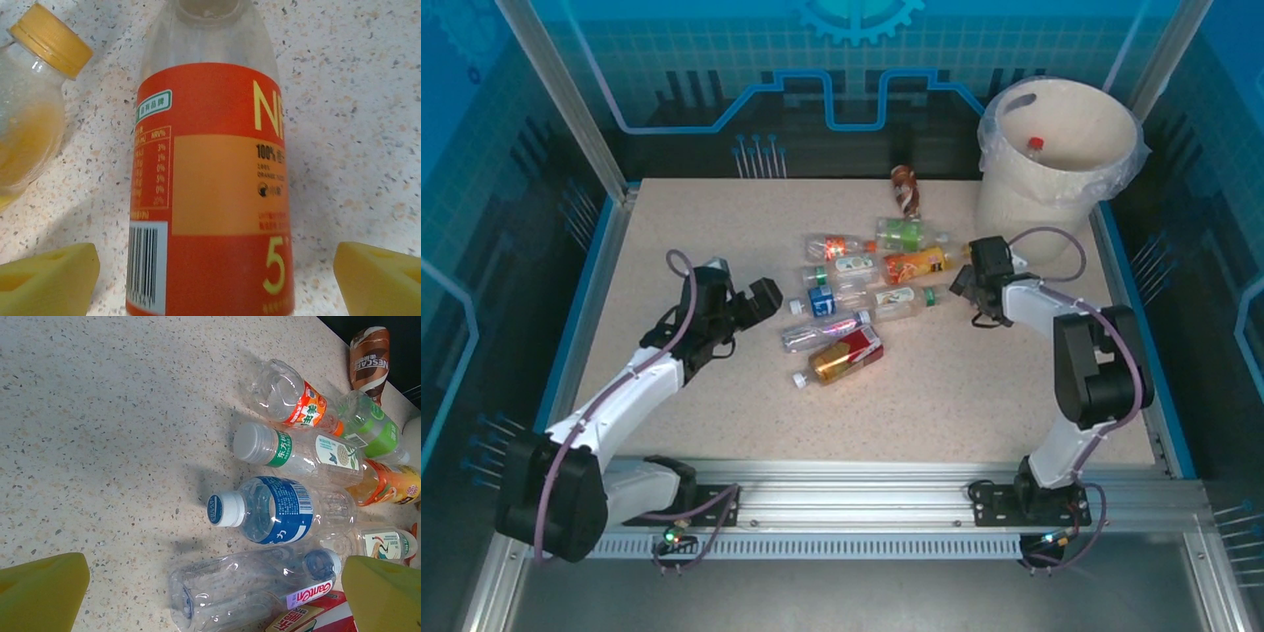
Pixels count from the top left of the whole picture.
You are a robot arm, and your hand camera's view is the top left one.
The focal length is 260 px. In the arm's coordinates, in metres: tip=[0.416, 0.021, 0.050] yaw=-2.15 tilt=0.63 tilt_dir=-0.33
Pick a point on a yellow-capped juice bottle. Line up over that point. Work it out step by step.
Yellow-capped juice bottle: at (29, 86)
Where the gripper would land: (215, 256)
Offset right in the picture ≈ -0.087 m
Offset up in the picture ≈ 0.073 m
Picture right, in the arm's axes = (cos(yaw), sin(yaw)) = (cos(-2.15), sin(-2.15)) = (-0.547, -0.837)
Picture up, in the arm's axes = (-sin(yaw), cos(yaw)) = (0.837, -0.547)
Move = offset right × picture right + offset up × picture up = -0.087 × (-0.547, -0.837) + 0.073 × (0.837, -0.547) = (0.109, 0.033) m
Target = tip + move = (0.416, 0.021) + (0.109, 0.033) = (0.525, 0.054) m
Length of the move = √(0.109² + 0.033²) = 0.114 m
Lined up before the move (within 0.02 m)? 0.114 ≥ 0.02, so no
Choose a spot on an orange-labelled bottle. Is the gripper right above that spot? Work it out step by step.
Orange-labelled bottle: at (210, 185)
Where the gripper would land: (215, 256)
Offset right in the picture ≈ 0.004 m
Offset up in the picture ≈ 0.024 m
Picture right, in the arm's axes = (cos(yaw), sin(yaw)) = (cos(-2.15), sin(-2.15)) = (-0.547, -0.837)
Picture up, in the arm's axes = (-sin(yaw), cos(yaw)) = (0.837, -0.547)
Move = offset right × picture right + offset up × picture up = 0.004 × (-0.547, -0.837) + 0.024 × (0.837, -0.547) = (0.018, -0.016) m
Target = tip + move = (0.416, 0.021) + (0.018, -0.016) = (0.434, 0.005) m
Length of the move = √(0.018² + (-0.016)²) = 0.024 m
Lined up (within 0.02 m)? 0.024 ≥ 0.02, so no
